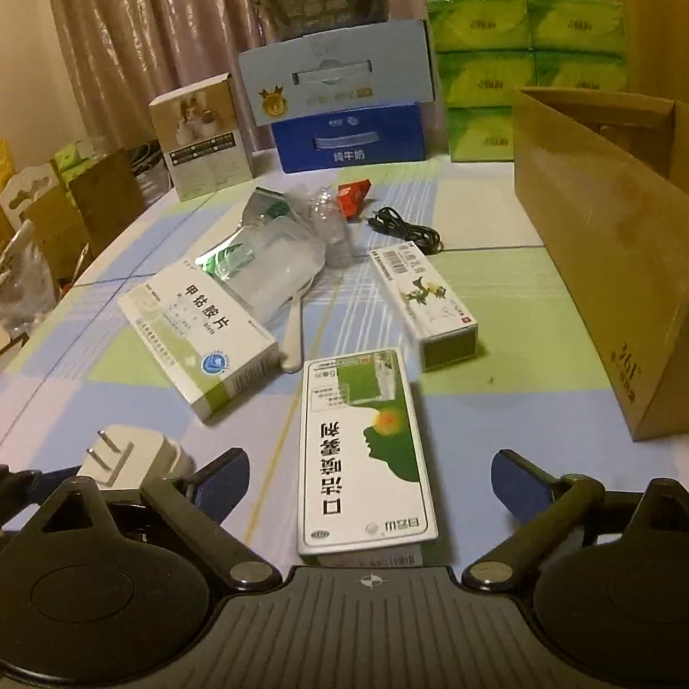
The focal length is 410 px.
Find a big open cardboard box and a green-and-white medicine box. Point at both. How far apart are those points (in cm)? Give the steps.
Big open cardboard box: pixel (646, 262), depth ≈ 15.7 cm
Green-and-white medicine box: pixel (364, 454), depth ≈ 18.0 cm
Gap in the image plane ≈ 15.9 cm
Depth gap = 18.0 - 15.7 = 2.3 cm
Total distance = sqrt(gap in the image plane^2 + depth gap^2) = sqrt(15.9^2 + 2.3^2) = 16.1 cm
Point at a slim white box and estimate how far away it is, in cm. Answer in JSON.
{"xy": [427, 300], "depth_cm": 26.5}
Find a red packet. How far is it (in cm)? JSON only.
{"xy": [353, 196], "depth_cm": 42.9}
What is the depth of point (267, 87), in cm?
50.0
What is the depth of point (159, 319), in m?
0.265
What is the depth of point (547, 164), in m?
0.283
